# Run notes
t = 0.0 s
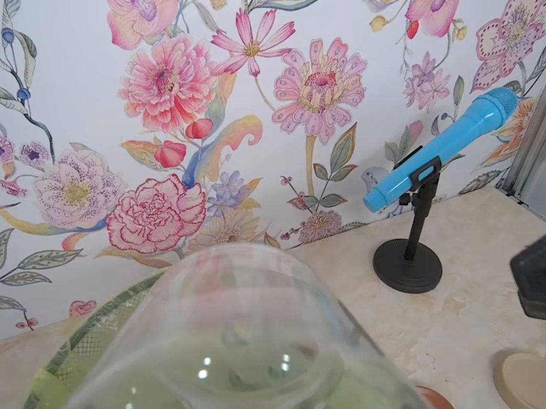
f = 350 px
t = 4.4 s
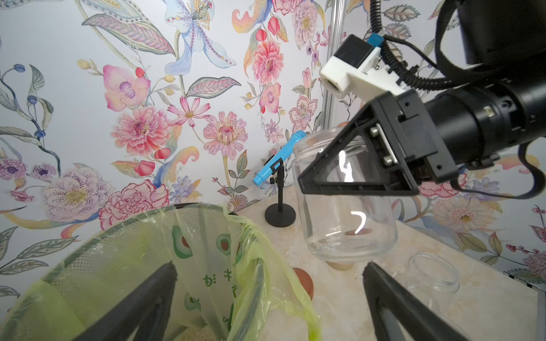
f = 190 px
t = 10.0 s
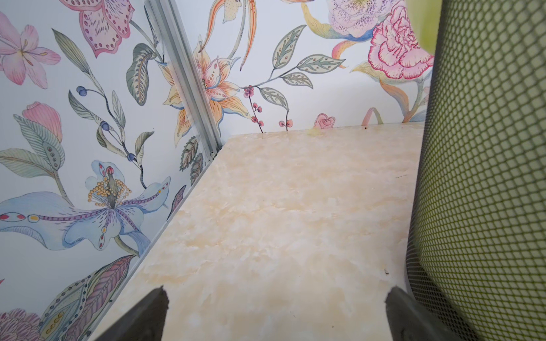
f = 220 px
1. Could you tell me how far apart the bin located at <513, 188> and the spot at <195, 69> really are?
About 52.7 cm
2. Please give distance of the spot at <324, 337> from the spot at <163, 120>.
About 43.1 cm
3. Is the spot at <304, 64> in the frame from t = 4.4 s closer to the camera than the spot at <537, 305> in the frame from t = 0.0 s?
No
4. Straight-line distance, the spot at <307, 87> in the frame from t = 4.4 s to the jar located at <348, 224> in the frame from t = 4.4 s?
About 70.6 cm
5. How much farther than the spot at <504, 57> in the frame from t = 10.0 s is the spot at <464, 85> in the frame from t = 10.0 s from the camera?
About 2.3 cm
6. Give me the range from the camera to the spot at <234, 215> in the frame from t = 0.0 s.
About 59.3 cm
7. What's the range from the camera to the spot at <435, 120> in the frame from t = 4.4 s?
About 14.3 cm
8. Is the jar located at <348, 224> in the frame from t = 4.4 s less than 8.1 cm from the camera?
No
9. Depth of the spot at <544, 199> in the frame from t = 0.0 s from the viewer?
About 79.3 cm
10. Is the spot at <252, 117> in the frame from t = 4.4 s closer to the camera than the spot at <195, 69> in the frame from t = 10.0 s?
No
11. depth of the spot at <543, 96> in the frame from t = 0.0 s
About 73.0 cm
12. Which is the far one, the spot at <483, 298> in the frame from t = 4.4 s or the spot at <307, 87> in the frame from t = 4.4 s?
The spot at <307, 87> in the frame from t = 4.4 s
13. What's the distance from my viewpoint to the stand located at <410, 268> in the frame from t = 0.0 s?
About 61.9 cm
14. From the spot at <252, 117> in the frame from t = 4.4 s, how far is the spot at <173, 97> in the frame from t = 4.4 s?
About 24.4 cm
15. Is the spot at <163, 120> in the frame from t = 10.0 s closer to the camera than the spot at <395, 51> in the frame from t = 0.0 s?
Yes
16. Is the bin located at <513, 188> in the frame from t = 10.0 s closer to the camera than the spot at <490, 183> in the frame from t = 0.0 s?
Yes
